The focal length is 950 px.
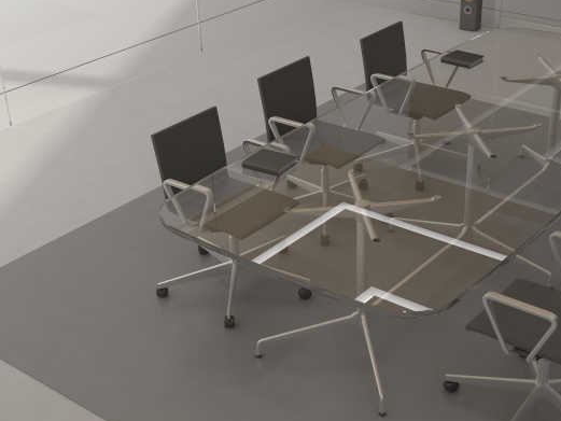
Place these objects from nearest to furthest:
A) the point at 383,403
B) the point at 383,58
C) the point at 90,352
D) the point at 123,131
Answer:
the point at 383,403, the point at 90,352, the point at 383,58, the point at 123,131

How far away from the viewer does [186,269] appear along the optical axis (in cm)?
480

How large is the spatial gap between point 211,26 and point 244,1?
17.1 inches

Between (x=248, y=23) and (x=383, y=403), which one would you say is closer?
(x=383, y=403)

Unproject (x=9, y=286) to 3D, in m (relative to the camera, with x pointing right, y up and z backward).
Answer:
(-1.33, -0.38, -4.72)

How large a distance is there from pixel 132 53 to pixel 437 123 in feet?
11.2

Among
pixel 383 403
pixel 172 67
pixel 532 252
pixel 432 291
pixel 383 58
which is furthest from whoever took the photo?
pixel 172 67

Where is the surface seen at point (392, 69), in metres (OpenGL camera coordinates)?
(0.67, 0.84, -5.67)

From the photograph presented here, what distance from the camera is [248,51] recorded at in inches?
307

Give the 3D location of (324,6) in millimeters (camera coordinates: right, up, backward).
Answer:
(411, 1884, -8854)

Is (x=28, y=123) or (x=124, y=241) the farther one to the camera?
(x=28, y=123)

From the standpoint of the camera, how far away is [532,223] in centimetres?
360

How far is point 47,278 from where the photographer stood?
188 inches

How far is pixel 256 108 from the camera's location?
22.0 feet

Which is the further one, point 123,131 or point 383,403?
point 123,131

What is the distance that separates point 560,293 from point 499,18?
4805 millimetres

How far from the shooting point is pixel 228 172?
4100 mm

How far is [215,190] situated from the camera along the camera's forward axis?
3959mm

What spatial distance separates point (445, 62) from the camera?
522 cm

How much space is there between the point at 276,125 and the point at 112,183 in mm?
1225

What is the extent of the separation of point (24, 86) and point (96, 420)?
3374mm

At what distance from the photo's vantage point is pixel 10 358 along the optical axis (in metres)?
4.20

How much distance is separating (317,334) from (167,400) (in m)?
0.75
